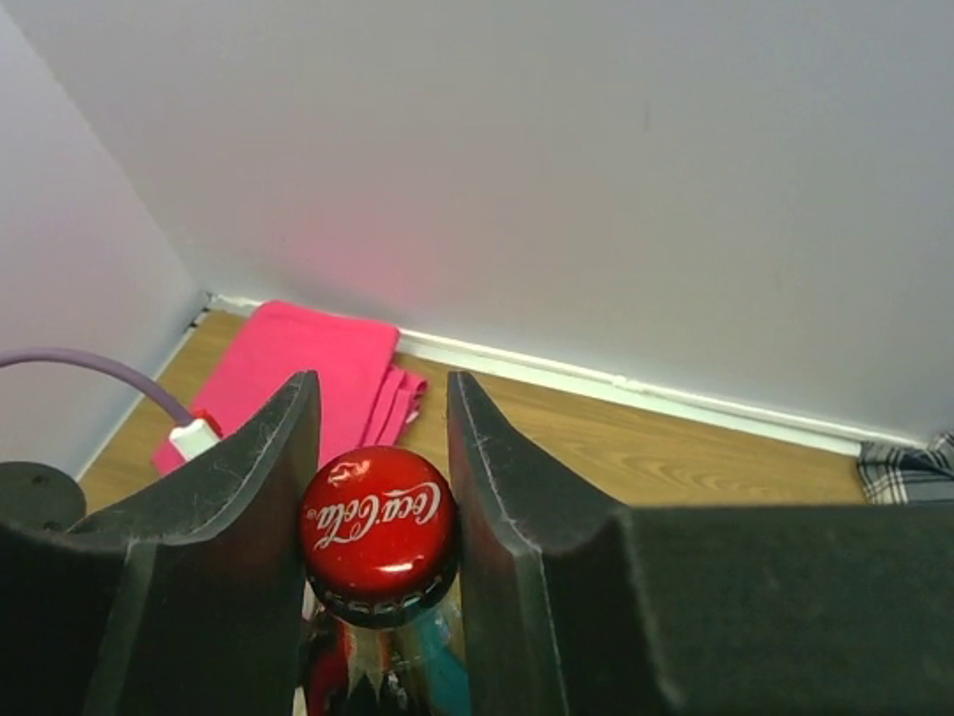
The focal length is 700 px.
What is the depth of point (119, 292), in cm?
91.8
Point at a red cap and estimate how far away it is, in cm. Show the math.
Position in the image: (377, 511)
Edge pixels: (378, 446), (378, 624)
Size in pixels = 624 − 446 = 178 px
Real size ≈ 2.8 cm
Distance from the camera = focal length × real size ÷ size in pixels = 700 × 2.8 ÷ 178 = 11.0 cm
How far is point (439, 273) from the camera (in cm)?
77.1
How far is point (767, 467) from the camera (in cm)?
65.1
